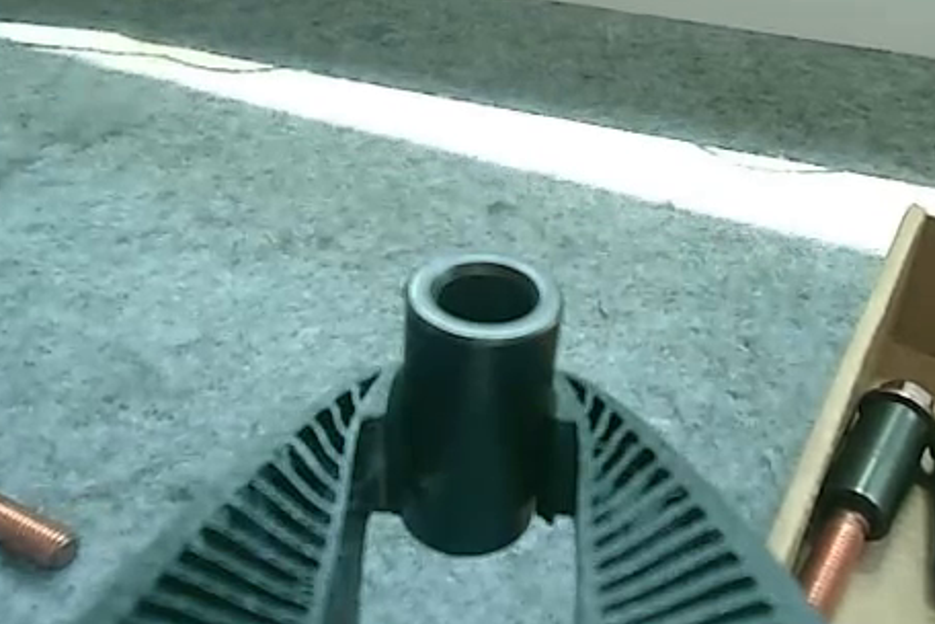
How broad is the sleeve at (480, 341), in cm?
about 1.9 centimetres
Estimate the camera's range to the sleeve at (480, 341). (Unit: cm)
about 10.8 centimetres
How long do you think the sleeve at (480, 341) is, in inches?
about 1.5 inches
